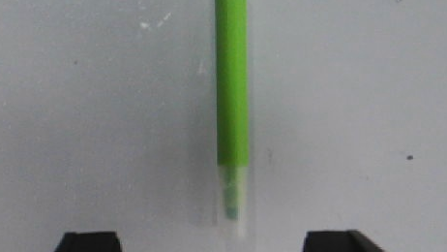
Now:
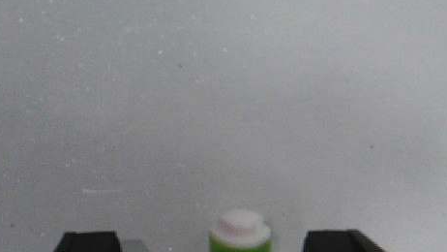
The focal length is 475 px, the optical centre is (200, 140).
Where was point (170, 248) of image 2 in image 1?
[193, 4]
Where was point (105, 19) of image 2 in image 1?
out of view
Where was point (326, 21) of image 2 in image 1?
out of view
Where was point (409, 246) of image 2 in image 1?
[316, 1]
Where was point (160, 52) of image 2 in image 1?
out of view
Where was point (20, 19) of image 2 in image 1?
out of view
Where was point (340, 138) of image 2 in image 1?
out of view
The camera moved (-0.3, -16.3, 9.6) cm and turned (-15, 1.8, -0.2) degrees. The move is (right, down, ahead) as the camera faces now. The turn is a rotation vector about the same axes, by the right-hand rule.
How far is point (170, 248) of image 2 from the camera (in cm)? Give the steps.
In image 1: (193, 4)
Lens distortion: small
Corrected for the turn = (193, 4) rotated by (15, -1.8, 0.2) degrees = (177, -145)
Disparity in y = -145 − 248 = -393 px
Pixels from centre = -145 − 140 = -285 px
Depth = (focal length × move down − pixels from centre × move ahead) ÷ disparity = (475 × (-16.3) − (-285) × 9.6) ÷ (-393) = (-7742.5 − (-2736)) ÷ (-393) = -5006.5 ÷ (-393) = 12.7 cm
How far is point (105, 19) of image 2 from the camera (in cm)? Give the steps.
In image 1: out of view, so can't triangulate
Estimated depth ≈ 11.8 cm
